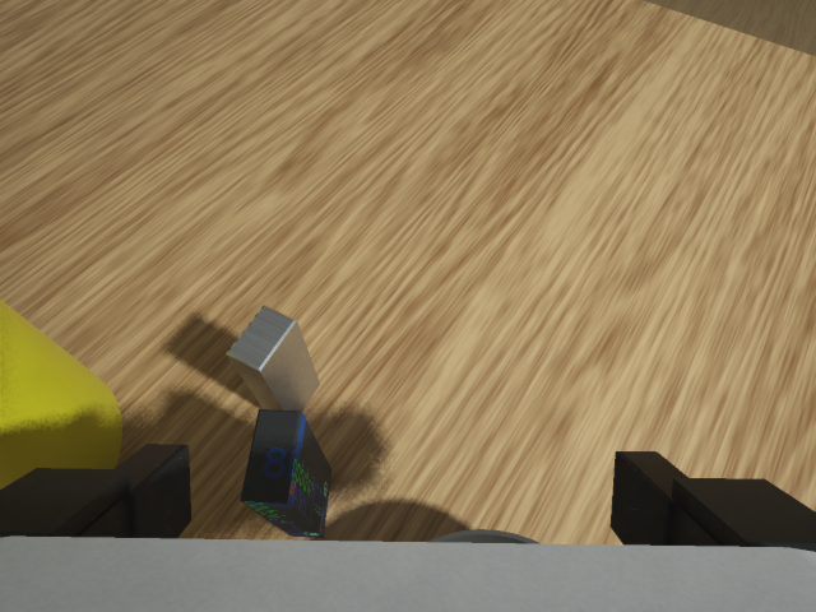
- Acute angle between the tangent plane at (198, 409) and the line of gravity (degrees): 90
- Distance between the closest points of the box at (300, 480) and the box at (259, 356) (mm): 20
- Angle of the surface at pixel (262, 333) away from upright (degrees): 90
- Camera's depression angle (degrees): 59
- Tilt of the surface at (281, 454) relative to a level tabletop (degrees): 0
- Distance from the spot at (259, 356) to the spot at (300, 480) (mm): 47
